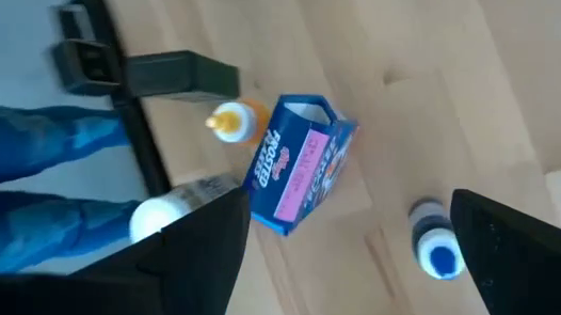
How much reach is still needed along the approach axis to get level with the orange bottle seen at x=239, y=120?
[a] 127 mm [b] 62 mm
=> a
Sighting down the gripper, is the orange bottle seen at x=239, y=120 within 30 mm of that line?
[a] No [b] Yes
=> a
